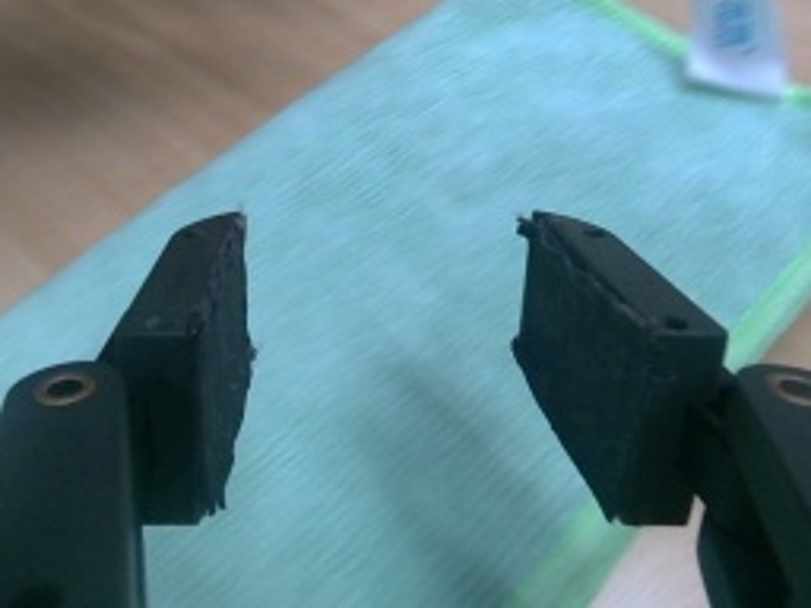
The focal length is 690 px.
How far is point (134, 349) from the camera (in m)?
0.072
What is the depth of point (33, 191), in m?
0.191
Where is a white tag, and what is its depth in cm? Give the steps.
Position in the image: (739, 36)
Edge pixels: (692, 36), (780, 36)
Size in pixels = 780 - 692 = 88 px
Actual size: about 2.6 cm
Distance = focal length * actual size / size in pixels = 690 * 2.6 / 88 = 20.4 cm
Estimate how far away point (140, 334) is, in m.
0.072
